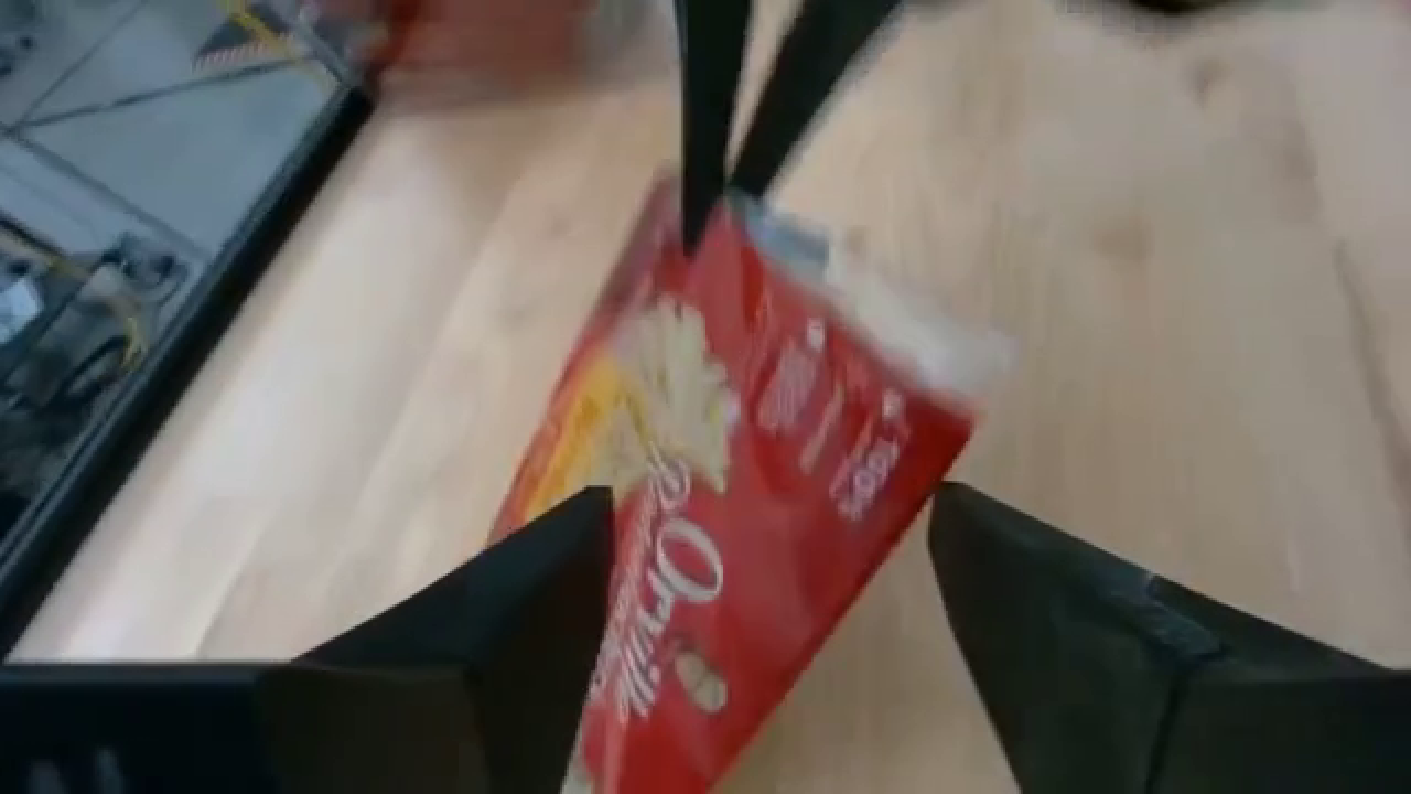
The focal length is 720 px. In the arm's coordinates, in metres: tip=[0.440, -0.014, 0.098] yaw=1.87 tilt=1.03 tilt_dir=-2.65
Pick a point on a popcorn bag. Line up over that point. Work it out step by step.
Popcorn bag: at (761, 409)
Going straight down, the gripper lands at: (792, 555)
Gap right in the image ~ -0.001 m
Gap up in the image ~ 0.020 m
Image right, in the arm's axes = (cos(yaw), sin(yaw)) = (cos(1.87), sin(1.87)) = (-0.295, 0.956)
Image up, in the arm's axes = (-sin(yaw), cos(yaw)) = (-0.956, -0.295)
Move = gap right * image right + gap up * image up = -0.001 * (-0.295, 0.956) + 0.020 * (-0.956, -0.295) = (-0.019, -0.007) m
New position = tip + move = (0.440, -0.014) + (-0.019, -0.007) = (0.421, -0.021) m
Distance to move = sqrt((-0.019)**2 + (-0.007)**2) = 0.02025 m
Already lined up (within 0.02 m)? 0.02025 >= 0.02, so no
